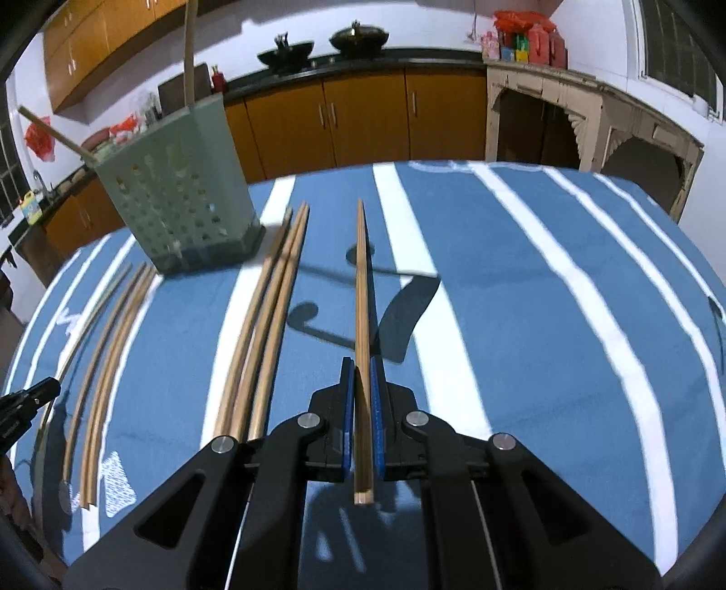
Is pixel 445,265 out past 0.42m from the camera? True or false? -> false
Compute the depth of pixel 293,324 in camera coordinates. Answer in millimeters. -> 183mm
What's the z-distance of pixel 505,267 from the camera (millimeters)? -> 200mm
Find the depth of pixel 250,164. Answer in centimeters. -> 127.1cm
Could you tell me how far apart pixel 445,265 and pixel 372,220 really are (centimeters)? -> 8.9cm
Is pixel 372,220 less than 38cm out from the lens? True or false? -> true
